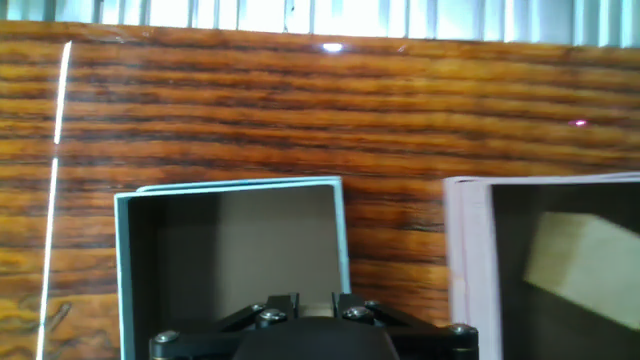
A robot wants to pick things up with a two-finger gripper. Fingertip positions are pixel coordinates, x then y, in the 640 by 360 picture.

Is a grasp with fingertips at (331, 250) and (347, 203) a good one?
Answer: No

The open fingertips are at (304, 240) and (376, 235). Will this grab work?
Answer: Yes

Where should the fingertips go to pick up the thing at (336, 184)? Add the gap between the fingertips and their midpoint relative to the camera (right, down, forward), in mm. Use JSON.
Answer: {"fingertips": [[320, 228], [359, 221]], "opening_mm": 29, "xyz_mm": [12, 36, 327]}

